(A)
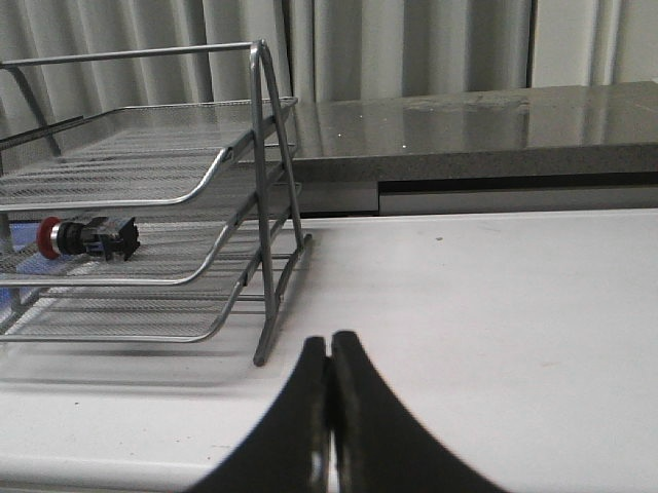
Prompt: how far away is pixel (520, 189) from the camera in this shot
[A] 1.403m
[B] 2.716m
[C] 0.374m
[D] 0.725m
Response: D

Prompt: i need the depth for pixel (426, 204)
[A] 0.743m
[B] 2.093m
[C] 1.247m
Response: A

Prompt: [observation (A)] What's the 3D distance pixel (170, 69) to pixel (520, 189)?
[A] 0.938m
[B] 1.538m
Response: A

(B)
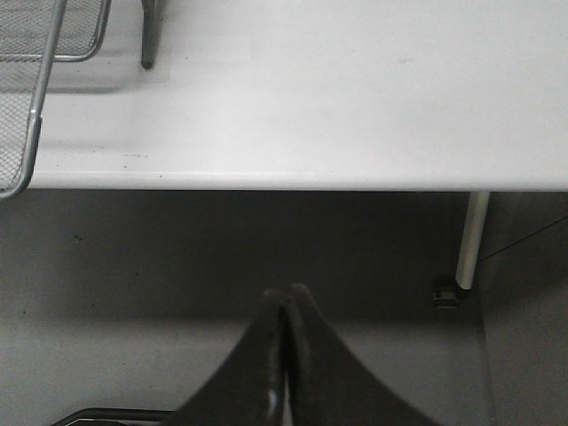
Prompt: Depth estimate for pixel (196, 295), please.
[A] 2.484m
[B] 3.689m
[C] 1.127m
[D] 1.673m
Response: C

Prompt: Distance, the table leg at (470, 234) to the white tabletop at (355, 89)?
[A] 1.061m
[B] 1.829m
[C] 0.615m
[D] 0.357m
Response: C

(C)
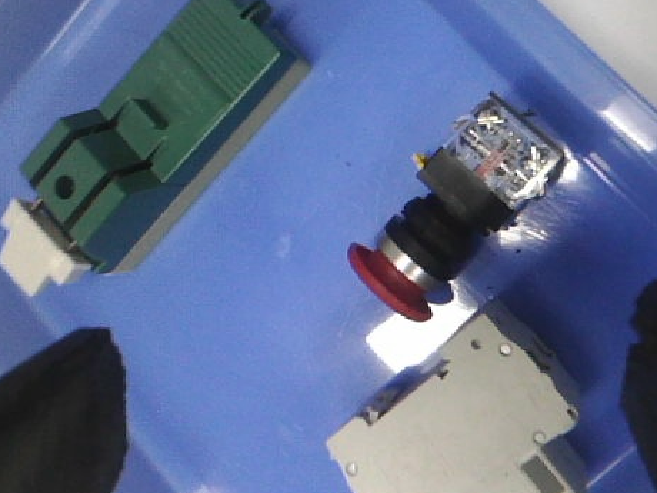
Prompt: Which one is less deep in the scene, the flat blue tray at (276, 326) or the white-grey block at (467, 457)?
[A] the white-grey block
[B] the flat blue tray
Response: A

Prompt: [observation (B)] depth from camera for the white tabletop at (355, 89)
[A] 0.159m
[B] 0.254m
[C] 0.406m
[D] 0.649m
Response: C

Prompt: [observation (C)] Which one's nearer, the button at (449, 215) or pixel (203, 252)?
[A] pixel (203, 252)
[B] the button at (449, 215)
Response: B

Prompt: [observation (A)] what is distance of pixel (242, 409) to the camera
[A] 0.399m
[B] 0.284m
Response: A

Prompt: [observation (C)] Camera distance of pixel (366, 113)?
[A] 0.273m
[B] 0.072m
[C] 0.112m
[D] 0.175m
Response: A

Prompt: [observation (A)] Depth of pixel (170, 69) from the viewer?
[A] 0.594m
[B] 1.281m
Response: B

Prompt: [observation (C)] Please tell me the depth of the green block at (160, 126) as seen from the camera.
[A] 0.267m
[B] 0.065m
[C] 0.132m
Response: A

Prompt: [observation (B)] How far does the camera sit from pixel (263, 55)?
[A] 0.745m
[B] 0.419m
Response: B

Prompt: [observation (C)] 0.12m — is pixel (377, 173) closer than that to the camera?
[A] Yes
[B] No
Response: B

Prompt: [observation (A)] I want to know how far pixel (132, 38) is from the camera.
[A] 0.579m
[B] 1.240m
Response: B

